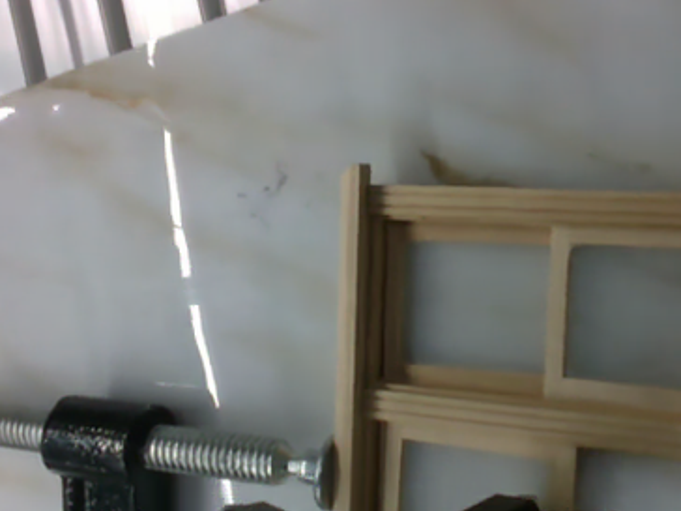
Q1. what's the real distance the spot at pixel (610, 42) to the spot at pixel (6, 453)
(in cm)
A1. 27.6 cm

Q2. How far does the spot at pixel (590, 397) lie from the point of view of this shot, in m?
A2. 0.240 m

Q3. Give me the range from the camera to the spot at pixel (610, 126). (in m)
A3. 0.242 m

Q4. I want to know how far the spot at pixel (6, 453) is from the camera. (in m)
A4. 0.349 m

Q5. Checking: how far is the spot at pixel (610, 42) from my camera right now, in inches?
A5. 9.5 in

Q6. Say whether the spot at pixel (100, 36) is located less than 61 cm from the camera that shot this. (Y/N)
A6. Y

